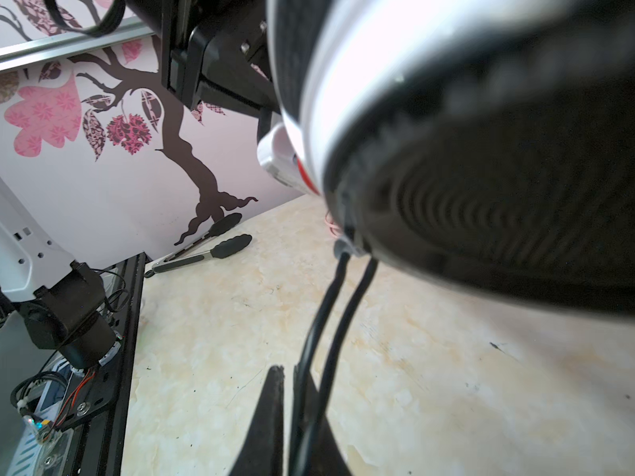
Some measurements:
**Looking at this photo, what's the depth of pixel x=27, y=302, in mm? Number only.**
298

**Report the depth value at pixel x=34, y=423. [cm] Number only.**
30.4

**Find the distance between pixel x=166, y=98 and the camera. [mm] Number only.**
562

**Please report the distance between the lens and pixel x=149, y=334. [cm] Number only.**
42.2

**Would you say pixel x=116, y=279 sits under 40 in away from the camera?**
yes

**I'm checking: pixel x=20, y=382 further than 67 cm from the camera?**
no

